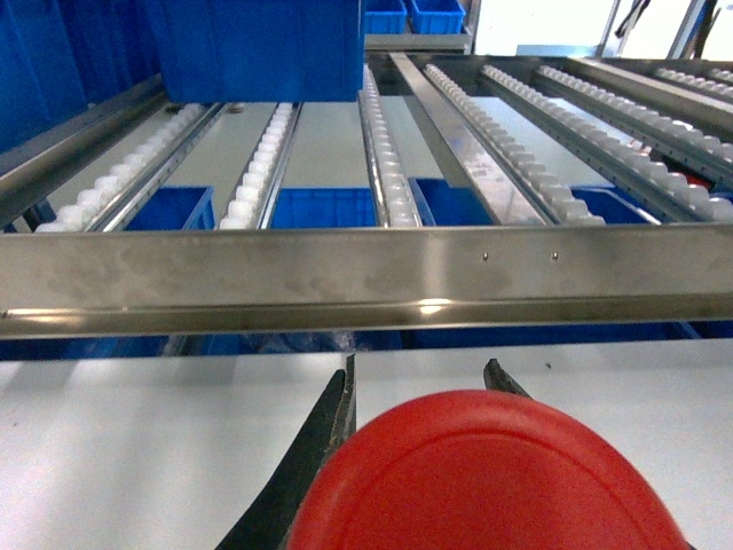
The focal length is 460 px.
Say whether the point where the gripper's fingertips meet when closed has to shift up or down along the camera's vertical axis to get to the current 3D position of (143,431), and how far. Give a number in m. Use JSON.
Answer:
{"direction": "down", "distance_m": 0.106}

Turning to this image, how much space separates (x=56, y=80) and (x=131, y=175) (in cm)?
23.0

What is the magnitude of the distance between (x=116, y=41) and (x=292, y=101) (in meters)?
0.276

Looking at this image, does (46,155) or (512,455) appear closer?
(512,455)

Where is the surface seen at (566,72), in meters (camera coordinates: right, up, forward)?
(0.484, 0.544, 1.176)

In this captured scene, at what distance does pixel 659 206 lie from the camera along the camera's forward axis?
47.6 centimetres

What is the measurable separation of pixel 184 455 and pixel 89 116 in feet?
1.549

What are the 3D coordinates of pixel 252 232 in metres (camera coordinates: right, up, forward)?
(-0.087, 0.037, 0.323)

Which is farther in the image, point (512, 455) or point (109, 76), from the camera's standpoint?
point (109, 76)

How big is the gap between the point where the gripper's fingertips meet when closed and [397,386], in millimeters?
351

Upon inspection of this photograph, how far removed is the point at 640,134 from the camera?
0.776 metres

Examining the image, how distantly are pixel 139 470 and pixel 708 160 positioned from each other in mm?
758

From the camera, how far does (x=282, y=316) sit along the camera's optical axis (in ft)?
1.197

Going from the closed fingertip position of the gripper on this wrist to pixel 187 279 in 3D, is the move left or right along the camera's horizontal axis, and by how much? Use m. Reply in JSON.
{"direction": "left", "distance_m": 0.149}

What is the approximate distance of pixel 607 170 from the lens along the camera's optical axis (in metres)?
0.593

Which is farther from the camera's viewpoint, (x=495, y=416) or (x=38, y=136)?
(x=38, y=136)

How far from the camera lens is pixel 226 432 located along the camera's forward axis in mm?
403

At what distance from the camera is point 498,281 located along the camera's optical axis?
364 mm

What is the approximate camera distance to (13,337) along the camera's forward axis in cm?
32.8

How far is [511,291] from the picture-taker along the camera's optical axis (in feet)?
1.213

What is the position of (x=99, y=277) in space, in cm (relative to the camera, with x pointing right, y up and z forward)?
(-20.3, 0.5, 33.6)

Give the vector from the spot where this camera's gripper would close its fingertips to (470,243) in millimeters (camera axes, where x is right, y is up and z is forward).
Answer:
(61, 54, 244)

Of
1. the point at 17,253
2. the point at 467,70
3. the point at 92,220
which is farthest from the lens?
the point at 467,70

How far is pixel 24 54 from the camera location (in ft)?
1.772

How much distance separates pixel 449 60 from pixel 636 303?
0.932 meters

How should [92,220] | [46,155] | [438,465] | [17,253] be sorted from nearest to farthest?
[438,465] → [17,253] → [92,220] → [46,155]

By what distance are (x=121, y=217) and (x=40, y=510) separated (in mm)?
260
